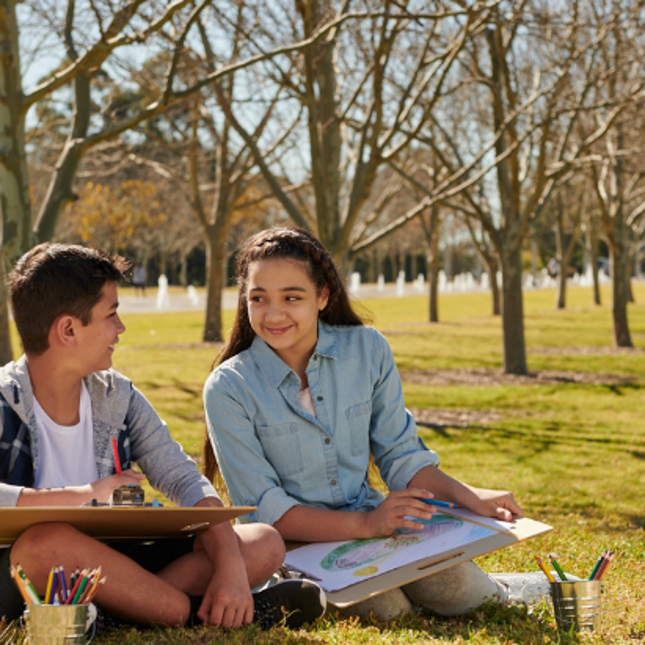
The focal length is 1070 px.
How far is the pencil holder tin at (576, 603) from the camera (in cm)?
358.4
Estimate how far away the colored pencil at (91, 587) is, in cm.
297.9
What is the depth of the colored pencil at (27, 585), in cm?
299.2
